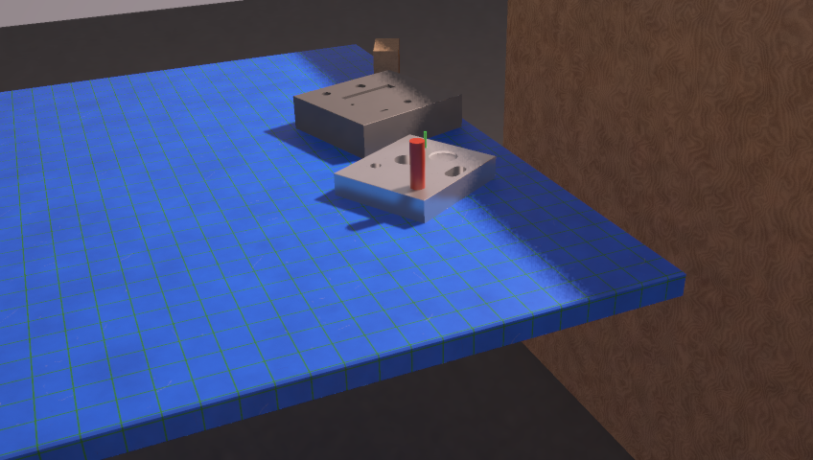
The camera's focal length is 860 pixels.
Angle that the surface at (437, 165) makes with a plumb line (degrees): 86°
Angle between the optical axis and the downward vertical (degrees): 62°
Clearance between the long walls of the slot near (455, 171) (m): 0.018 m
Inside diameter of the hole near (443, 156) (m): 0.037 m
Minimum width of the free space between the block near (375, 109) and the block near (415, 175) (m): 0.028 m
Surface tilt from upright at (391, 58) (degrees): 0°
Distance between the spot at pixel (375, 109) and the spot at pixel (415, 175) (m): 0.231 m
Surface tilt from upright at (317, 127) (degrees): 0°
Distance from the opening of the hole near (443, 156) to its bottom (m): 0.003 m
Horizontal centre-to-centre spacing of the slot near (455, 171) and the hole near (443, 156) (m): 0.050 m
